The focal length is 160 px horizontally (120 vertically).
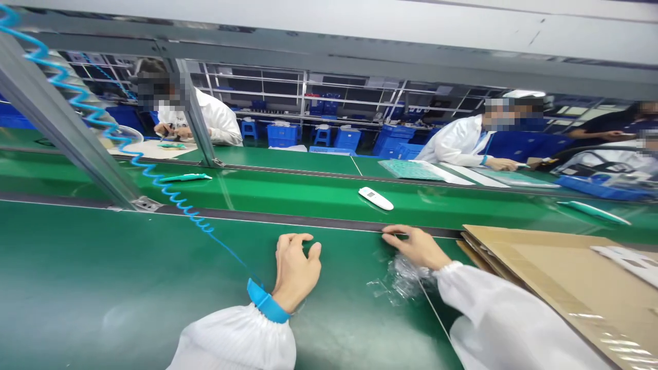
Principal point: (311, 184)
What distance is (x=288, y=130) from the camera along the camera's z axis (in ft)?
9.651

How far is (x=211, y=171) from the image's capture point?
733 mm

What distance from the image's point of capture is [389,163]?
2.903ft

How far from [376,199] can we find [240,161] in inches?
41.42

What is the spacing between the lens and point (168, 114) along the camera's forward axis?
91.1 cm

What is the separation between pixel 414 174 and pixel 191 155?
109.0 cm

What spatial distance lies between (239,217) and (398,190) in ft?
4.436

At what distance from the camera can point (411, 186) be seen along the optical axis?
4.496 feet

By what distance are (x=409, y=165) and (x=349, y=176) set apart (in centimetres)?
35.5

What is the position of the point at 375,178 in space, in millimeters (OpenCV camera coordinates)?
(335, -41, 830)

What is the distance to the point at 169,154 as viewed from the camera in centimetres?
78.1

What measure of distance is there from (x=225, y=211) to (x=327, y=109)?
6096 mm

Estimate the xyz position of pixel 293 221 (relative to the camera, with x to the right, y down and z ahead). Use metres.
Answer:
(-0.046, 0.128, 0.424)

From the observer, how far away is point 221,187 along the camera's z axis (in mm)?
794

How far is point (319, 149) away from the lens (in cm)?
215.4

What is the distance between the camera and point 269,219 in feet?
1.393

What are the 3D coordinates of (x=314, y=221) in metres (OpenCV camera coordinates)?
(0.010, 0.129, 0.424)
